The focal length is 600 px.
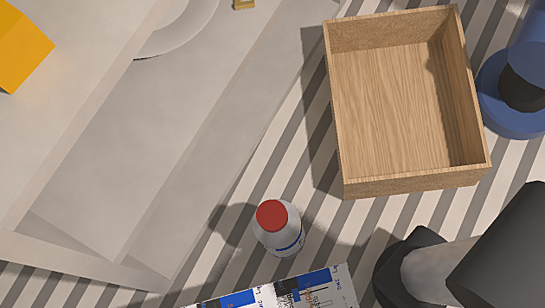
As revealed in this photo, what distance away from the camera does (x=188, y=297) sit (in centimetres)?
70.9

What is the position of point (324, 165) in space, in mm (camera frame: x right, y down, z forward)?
(64, 14, 736)

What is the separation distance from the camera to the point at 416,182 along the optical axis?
0.663 meters

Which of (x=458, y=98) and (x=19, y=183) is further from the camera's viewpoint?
(x=458, y=98)

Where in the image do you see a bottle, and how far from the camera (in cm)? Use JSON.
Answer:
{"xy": [278, 228], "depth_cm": 57.4}

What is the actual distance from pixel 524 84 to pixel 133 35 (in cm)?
44.0

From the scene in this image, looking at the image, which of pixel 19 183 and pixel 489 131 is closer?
pixel 19 183

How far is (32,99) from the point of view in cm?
37.0

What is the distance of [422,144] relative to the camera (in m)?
0.727

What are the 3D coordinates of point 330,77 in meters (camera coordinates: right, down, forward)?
(0.066, -0.086, 0.676)

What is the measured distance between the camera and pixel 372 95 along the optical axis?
2.468 feet

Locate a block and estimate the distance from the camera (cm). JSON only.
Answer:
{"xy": [0, 42], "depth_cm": 33.9}

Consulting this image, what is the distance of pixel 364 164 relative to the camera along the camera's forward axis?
2.389 feet

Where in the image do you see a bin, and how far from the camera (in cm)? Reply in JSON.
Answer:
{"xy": [403, 103], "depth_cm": 74.5}

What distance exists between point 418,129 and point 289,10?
0.743 ft

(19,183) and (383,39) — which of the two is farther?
(383,39)

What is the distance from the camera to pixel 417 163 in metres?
0.722

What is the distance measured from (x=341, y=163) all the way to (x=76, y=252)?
0.299m

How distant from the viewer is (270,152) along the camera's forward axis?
0.748m

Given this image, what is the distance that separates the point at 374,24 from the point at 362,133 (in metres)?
0.133
